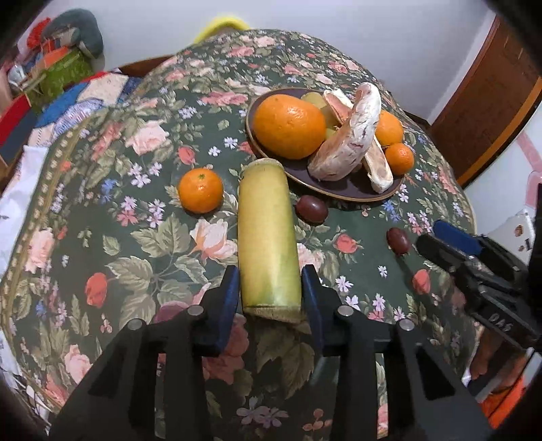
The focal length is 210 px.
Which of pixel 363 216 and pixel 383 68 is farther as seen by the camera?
pixel 383 68

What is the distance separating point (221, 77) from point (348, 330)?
0.365m

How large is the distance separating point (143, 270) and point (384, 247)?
7.51 inches

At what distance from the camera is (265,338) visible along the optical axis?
0.365 feet

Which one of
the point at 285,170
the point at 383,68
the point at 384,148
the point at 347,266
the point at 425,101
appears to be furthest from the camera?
the point at 425,101

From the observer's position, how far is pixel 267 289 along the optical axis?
9.2 cm

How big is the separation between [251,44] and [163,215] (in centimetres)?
50.3

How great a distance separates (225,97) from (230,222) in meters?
0.198

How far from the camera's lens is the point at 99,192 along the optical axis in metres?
0.131

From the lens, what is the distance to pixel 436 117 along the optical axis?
152.9cm

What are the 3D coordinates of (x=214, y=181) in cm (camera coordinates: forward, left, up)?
(14.1, 4.0, 2.6)

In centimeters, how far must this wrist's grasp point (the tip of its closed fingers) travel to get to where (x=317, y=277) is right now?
3.6

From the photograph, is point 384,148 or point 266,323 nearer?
point 266,323

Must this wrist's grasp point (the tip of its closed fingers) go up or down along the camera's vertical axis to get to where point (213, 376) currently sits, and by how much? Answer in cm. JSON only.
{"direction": "down", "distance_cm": 5.5}

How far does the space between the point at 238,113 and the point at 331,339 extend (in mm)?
235

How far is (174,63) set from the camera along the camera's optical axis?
1.240ft

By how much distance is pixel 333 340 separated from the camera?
6.5cm

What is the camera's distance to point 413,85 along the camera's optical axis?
51.47 inches

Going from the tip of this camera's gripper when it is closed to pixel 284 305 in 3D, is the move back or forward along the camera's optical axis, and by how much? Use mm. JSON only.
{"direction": "back", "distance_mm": 42}

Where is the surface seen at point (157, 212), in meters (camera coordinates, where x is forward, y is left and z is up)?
(0.138, 0.085, 0.005)

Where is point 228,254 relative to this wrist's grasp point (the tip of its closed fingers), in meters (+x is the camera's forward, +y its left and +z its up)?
(0.009, 0.029, 0.011)

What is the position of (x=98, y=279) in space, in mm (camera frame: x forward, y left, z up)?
(100, 117, -41)

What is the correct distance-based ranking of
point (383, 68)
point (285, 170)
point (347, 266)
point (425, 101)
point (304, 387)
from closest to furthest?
1. point (304, 387)
2. point (347, 266)
3. point (285, 170)
4. point (383, 68)
5. point (425, 101)

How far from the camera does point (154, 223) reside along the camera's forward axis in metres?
0.132

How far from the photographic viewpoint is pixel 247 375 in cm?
9.6

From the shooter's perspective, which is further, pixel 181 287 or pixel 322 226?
pixel 322 226

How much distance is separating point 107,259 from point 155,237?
4.0 cm
